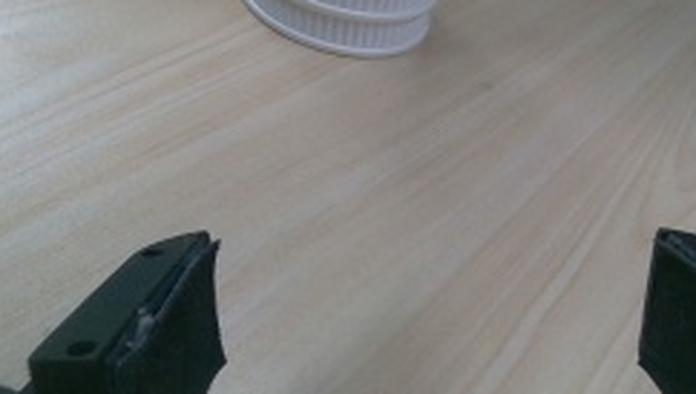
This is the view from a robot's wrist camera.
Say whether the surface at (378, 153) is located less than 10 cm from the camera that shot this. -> no
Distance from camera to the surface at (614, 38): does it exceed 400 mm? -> no
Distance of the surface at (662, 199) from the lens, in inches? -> 8.6 in
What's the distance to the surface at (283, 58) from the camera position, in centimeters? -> 22.4 cm
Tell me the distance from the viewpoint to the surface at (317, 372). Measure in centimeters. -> 14.4 cm
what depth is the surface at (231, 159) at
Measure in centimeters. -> 18.4 cm
